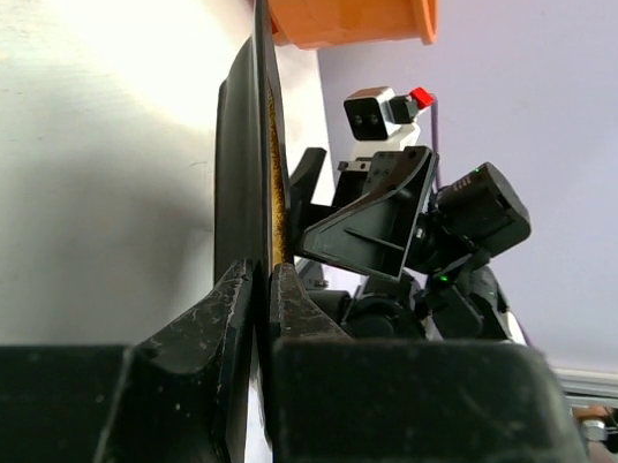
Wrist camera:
### How far back is pixel 351,267 relative to the plate at 235,159, as seen by the camera in centimeters? Just the number.
14.2

### Checking: how far is pixel 352,166 from the plate at 235,159 in centimeters? Just the number.
24.1

### How much is the distance from pixel 544,141 to pixel 106,357 in centimeters? Just the number.
70.8

### pixel 578,0 or pixel 352,166 nearer to camera
pixel 352,166

### Is pixel 106,357 farther from the camera than pixel 284,60?
No.

